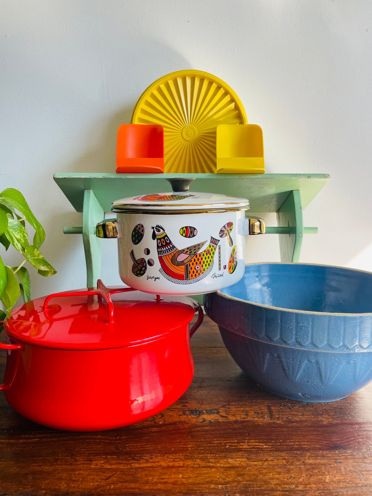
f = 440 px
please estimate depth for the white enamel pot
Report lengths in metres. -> 0.649
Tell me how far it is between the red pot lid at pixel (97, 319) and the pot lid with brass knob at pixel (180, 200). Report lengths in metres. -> 0.210
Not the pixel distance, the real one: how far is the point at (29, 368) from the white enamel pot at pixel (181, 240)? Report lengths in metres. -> 0.273
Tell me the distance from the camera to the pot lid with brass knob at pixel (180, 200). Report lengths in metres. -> 0.651
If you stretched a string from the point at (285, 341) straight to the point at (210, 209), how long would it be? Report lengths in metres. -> 0.215
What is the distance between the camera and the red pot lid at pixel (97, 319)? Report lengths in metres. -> 0.633
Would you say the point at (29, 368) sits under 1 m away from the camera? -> yes
